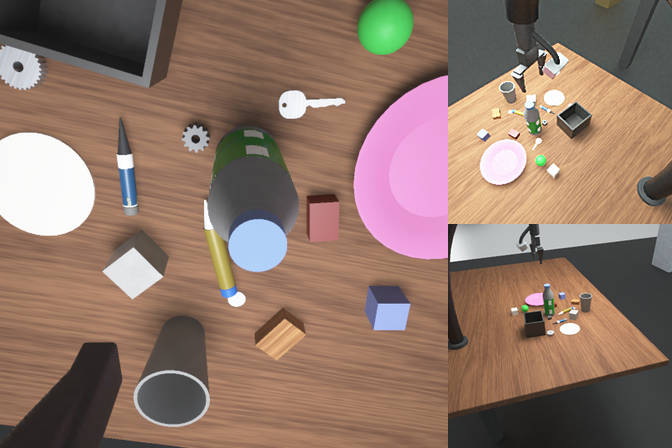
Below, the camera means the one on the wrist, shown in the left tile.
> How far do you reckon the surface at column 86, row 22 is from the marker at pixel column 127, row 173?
11.9 cm
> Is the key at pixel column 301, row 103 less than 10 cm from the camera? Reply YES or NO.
NO
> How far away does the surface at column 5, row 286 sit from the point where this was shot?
42.8 cm
